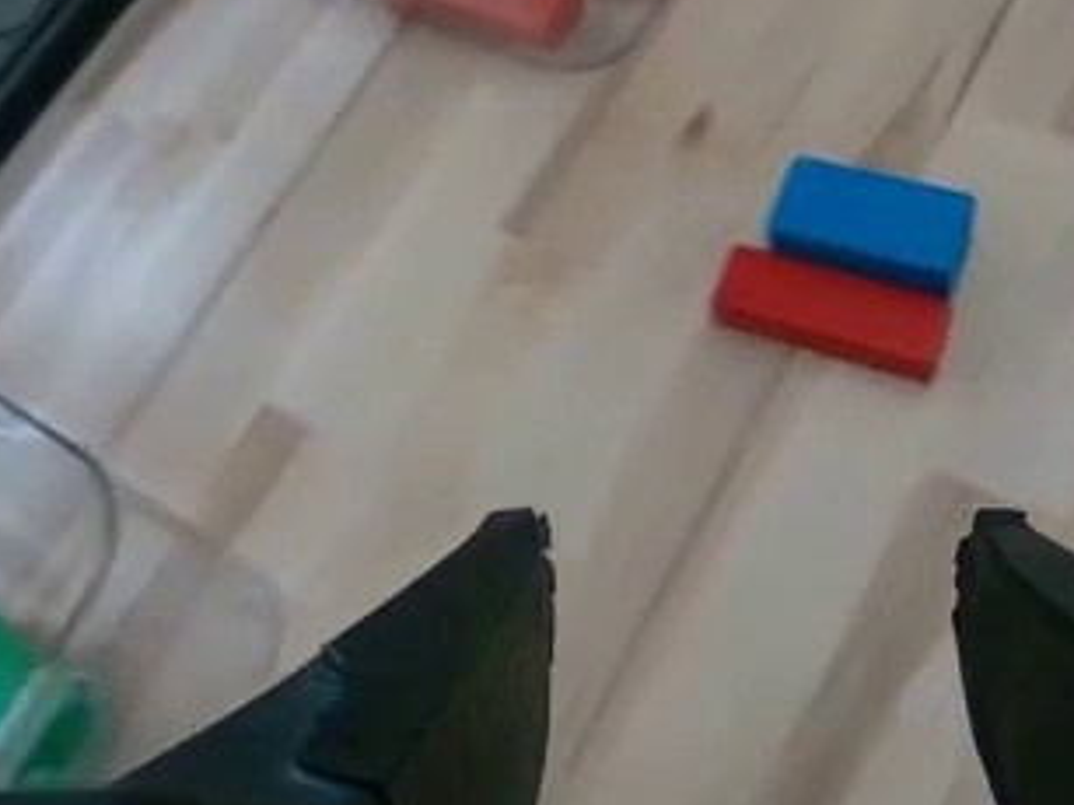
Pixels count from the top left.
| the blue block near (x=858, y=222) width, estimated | 34 millimeters |
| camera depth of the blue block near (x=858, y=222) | 357 millimeters |
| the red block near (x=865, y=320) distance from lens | 358 millimeters |
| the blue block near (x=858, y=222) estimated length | 62 millimeters |
